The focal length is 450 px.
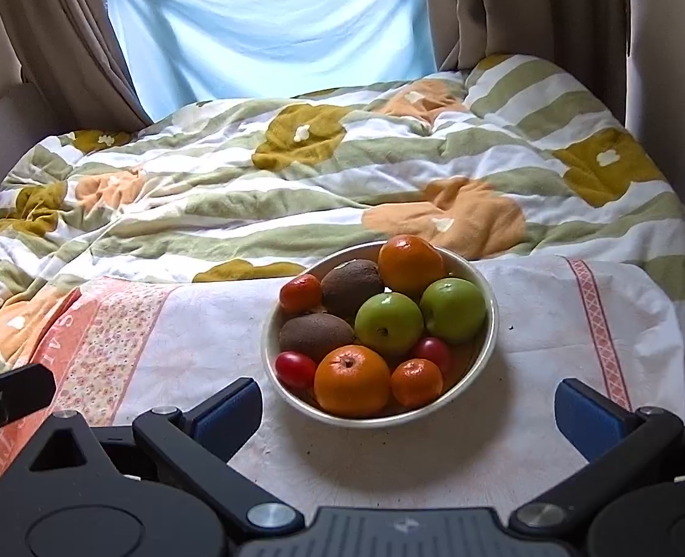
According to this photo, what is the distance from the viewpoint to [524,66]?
100.4 centimetres

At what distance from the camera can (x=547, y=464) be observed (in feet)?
0.94

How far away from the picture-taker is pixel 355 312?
0.41 meters

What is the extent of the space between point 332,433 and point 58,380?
354 millimetres

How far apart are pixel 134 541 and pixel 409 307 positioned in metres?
0.32

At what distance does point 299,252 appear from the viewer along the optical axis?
815 mm

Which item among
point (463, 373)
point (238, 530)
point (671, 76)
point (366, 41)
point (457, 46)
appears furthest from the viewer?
point (366, 41)

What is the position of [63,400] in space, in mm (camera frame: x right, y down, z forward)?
(-324, 137, 440)

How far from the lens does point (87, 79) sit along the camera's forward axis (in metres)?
1.41

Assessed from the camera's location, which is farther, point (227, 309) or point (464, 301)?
point (227, 309)

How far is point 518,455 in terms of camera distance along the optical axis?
298mm

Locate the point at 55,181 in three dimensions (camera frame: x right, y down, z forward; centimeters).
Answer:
(-93.4, -30.2, 124.3)

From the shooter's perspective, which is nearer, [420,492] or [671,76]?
[420,492]

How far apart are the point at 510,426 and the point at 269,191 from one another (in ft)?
2.52

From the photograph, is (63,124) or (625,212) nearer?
(625,212)

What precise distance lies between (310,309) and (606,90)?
1316mm

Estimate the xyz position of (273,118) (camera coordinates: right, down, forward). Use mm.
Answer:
(-189, -420, 1158)

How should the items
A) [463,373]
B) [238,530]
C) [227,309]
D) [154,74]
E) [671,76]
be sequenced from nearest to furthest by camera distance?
1. [238,530]
2. [463,373]
3. [227,309]
4. [671,76]
5. [154,74]

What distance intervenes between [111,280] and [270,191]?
1.429ft

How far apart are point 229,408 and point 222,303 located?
39.5 centimetres

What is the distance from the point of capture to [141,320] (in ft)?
1.66

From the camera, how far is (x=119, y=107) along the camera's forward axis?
152.1 centimetres

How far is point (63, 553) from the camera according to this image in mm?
44
